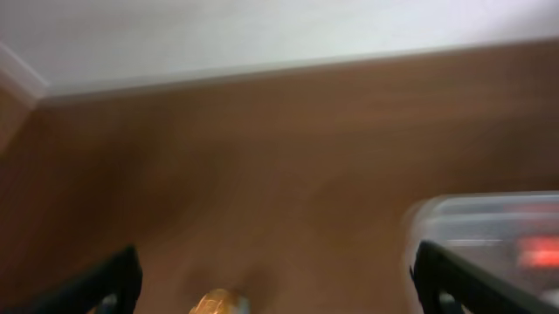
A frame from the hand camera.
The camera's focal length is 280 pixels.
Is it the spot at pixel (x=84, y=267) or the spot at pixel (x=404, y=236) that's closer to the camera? The spot at pixel (x=404, y=236).
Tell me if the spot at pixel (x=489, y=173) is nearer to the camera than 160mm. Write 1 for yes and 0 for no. 0
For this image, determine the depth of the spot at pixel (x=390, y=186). 353mm.
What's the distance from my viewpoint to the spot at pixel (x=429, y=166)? 357mm.
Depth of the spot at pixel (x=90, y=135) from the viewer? 514mm.
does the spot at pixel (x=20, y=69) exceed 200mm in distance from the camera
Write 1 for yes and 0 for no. 1
